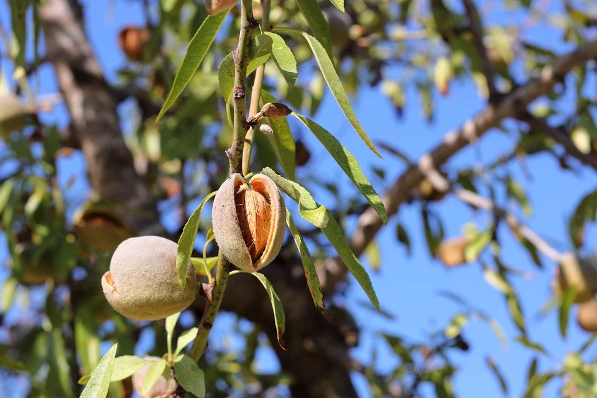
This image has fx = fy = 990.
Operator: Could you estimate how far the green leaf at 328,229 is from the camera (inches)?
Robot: The green leaf at 328,229 sits about 15.7 inches away.
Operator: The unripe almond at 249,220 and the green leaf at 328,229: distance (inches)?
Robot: Looks like 1.3 inches.
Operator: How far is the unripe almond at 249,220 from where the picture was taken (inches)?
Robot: About 15.3 inches from the camera.
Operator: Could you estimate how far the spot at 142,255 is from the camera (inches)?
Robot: Estimated at 16.6 inches.
